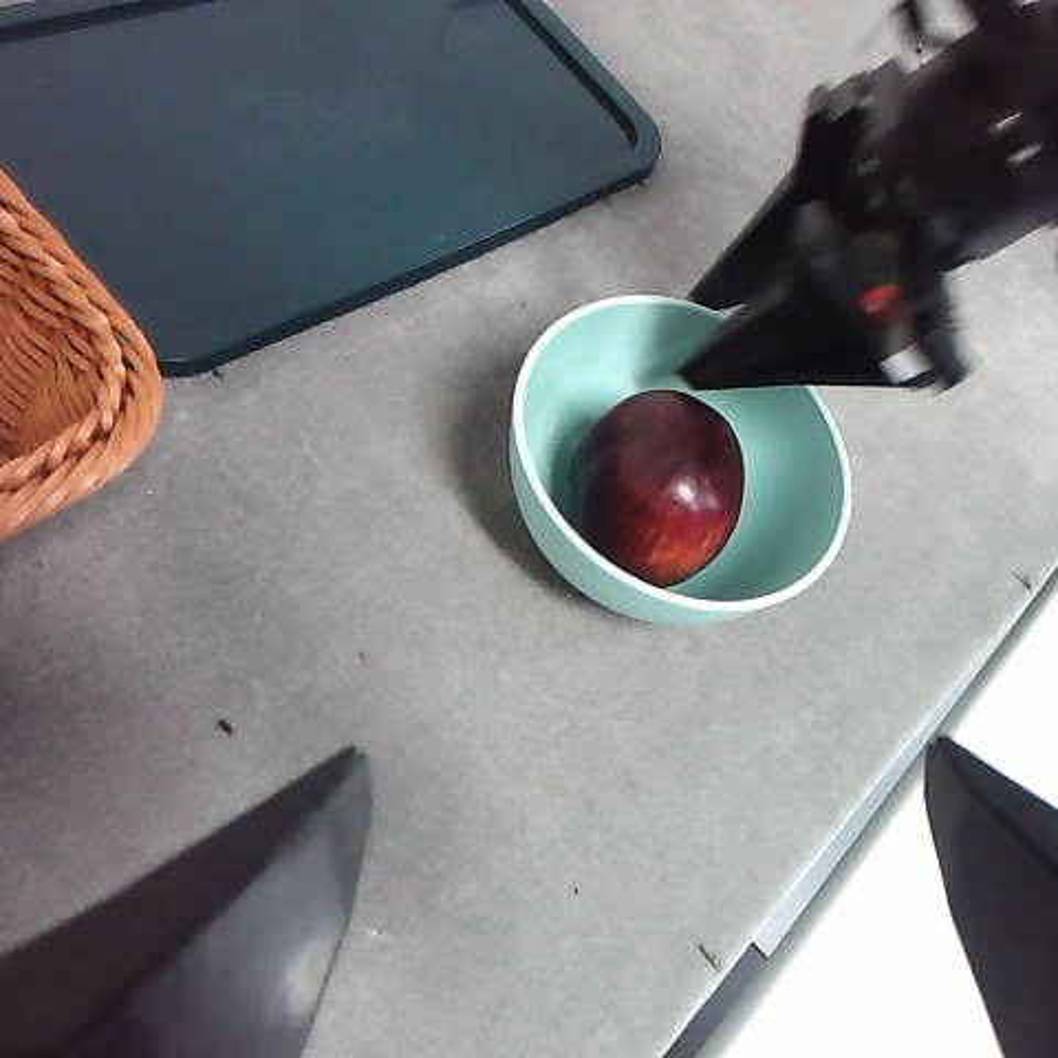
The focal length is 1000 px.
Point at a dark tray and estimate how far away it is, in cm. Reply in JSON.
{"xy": [261, 166], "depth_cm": 38.0}
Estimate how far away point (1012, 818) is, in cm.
9.8
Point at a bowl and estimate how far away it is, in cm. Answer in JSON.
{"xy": [618, 347], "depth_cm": 36.3}
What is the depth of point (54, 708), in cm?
27.3
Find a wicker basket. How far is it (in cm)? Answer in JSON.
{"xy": [45, 375], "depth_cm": 27.3}
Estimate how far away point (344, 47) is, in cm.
42.6
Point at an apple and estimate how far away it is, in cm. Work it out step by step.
Pixel: (657, 479)
Opposite edges: (598, 422), (721, 545)
Span in the image = sqrt((721 - 598)^2 + (545 - 422)^2) = 174 px
Actual span: about 5.8 cm
Distance = focal length * actual span / span in the image = 1000 * 5.8 / 174 = 33.3 cm
